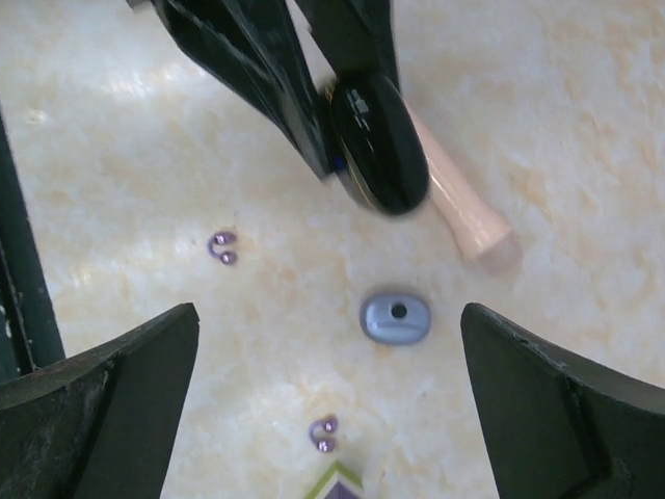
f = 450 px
What's the distance to point (603, 30) from the camera position? A rough figure will do. Spell it out. Four hundred thirty-four millimetres.
What is the depth value of point (295, 388)? A rough figure will do. Spell it out. Four hundred twelve millimetres.
Give me the range from the camera to point (138, 233). A rough figure will do. Spell it out. Four hundred five millimetres.
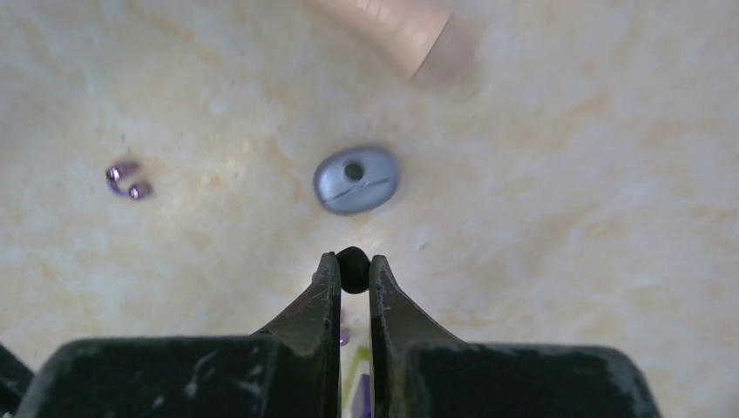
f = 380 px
What's the distance to point (100, 120) from the camera position? A rough figure will do. Spell it out. Two hundred sixty-seven millimetres.
What is the depth value of point (389, 27)? A rough figure will do. Spell it out. Two hundred forty-seven millimetres.
Give me the range from the camera to point (701, 216). A rough figure will do. Spell it out. Three hundred forty millimetres.
